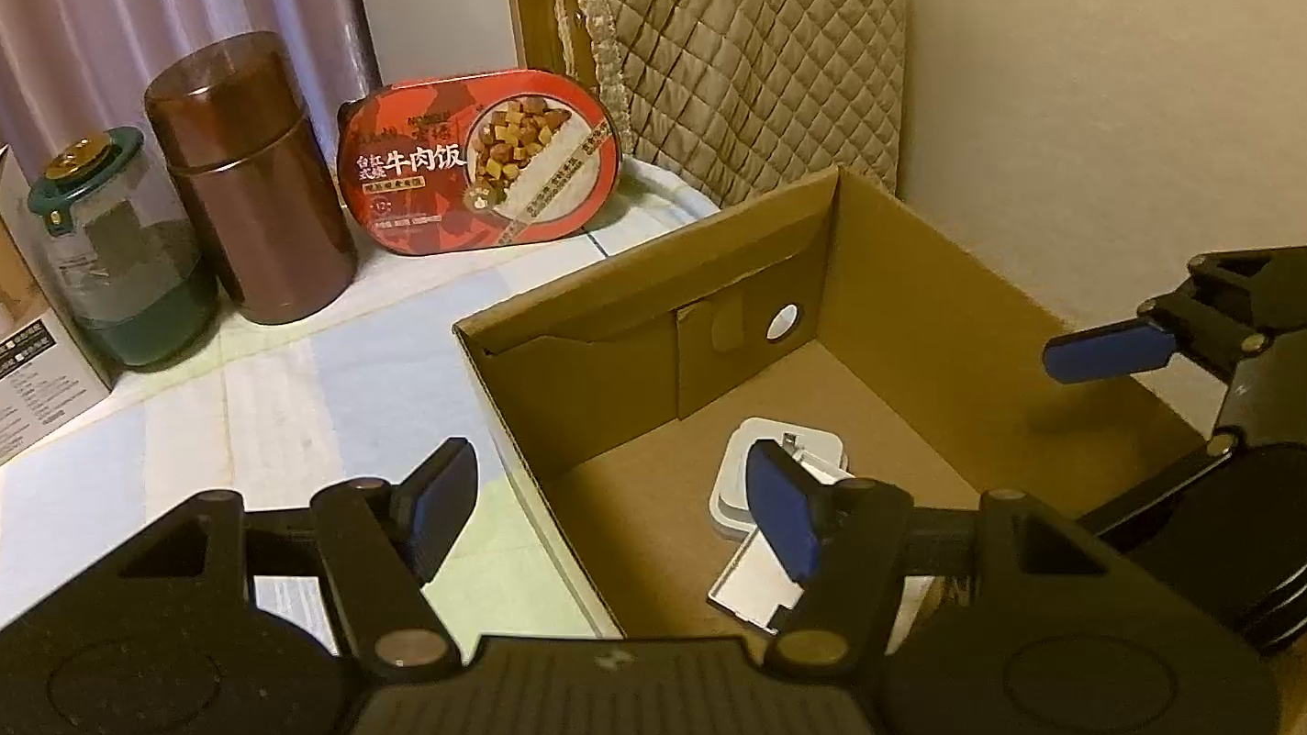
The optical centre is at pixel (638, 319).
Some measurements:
Compute the position of the brown canister relative to the camera in inches. Axis convention: x right, y down, z forward.

(-9.7, -4.3, 14.7)

